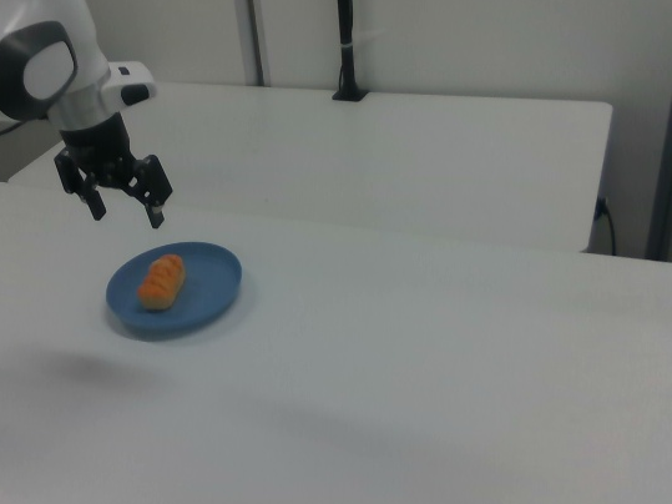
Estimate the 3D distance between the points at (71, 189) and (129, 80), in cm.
19.6
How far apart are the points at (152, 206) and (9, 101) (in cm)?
25.9
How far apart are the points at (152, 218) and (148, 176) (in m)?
0.07
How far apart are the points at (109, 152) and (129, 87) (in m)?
0.08
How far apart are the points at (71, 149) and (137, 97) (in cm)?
10.2
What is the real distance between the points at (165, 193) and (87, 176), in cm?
10.0
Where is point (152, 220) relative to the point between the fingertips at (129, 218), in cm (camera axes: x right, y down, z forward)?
3.7, 0.3, -3.6
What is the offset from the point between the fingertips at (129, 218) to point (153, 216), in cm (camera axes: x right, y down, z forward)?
3.9, -0.2, -3.6
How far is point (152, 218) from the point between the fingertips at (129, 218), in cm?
5.3
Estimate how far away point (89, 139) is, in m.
0.89
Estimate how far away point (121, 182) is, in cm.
94.0
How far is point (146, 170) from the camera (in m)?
0.91
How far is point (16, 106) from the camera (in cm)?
75.2
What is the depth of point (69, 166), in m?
0.97
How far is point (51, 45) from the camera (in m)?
0.76
